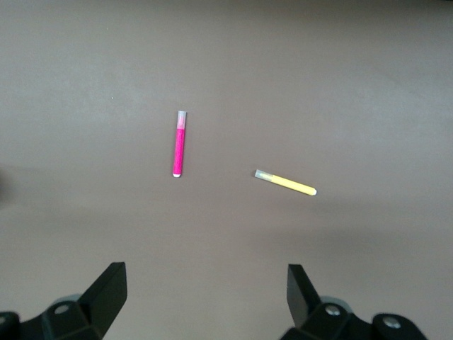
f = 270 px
Hauling the magenta pen located at column 181, row 113 over to the yellow pen located at column 262, row 175, which side of the magenta pen located at column 181, row 113 is the leading side, right or left?
(A) right
(B) left
Answer: (A)
Two claims: the magenta pen located at column 181, row 113 is to the left of the yellow pen located at column 262, row 175, or the magenta pen located at column 181, row 113 is to the right of the yellow pen located at column 262, row 175, from the camera's view. Which direction appears in the false claim: right or left?
(A) left
(B) right
Answer: (B)
In standard image coordinates, where y grows downward, which of the magenta pen located at column 181, row 113 or the yellow pen located at column 262, row 175 has the smaller y value?
(A) the yellow pen
(B) the magenta pen
Answer: (B)
